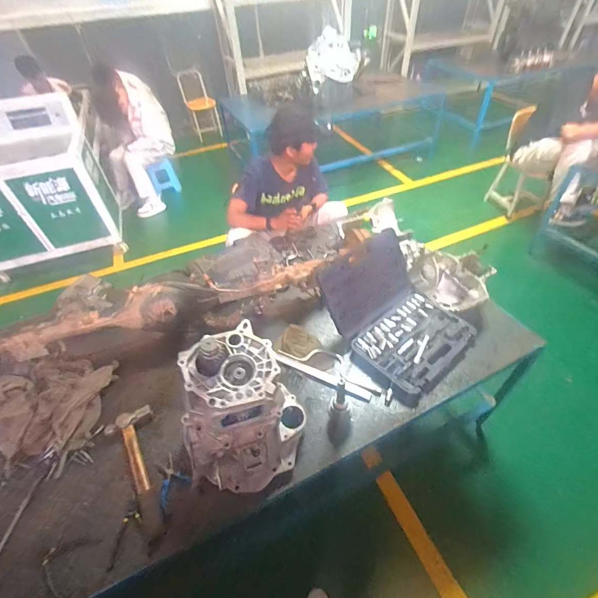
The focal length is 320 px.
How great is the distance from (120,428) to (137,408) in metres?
0.068

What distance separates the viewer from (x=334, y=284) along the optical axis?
1075 mm

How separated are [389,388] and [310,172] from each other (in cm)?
120.7

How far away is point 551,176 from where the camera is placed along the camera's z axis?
2034 millimetres

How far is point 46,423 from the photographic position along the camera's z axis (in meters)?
0.910

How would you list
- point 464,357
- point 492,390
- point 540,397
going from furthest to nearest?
point 540,397 > point 492,390 > point 464,357

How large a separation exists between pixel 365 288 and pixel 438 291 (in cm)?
31.8

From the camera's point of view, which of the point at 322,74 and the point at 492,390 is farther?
the point at 322,74

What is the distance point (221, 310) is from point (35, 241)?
1.882m

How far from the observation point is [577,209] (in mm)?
2034

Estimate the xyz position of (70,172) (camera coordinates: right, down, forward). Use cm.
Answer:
(-132.5, -73.3, 190.5)

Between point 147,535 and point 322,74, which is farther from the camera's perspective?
point 322,74

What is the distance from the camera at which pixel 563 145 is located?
6.188 ft

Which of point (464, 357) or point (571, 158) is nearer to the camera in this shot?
point (464, 357)

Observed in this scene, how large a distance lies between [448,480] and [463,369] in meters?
0.722

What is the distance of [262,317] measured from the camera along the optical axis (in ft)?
4.230

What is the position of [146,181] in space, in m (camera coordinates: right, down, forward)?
(-1.185, -0.909, 2.537)

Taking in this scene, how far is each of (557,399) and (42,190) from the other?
3166 millimetres

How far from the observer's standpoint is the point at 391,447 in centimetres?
130.7

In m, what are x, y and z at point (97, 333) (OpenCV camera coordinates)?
(-0.675, 0.120, 1.087)

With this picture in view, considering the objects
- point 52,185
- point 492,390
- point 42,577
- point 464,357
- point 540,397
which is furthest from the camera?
point 52,185

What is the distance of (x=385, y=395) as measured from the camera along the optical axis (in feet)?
3.196

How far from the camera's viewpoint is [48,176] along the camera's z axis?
186.6 cm
